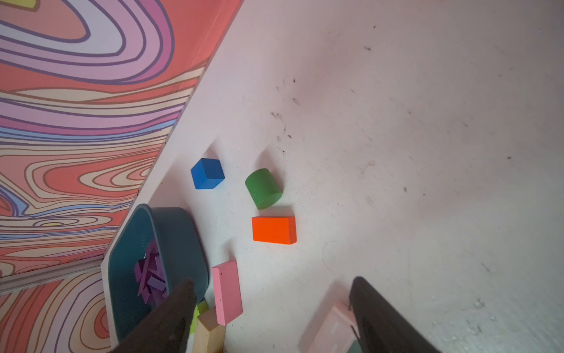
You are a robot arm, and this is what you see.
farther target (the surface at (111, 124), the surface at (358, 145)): surface at (111, 124)
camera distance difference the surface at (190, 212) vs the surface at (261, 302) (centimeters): 9.6
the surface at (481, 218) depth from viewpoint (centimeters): 12.5
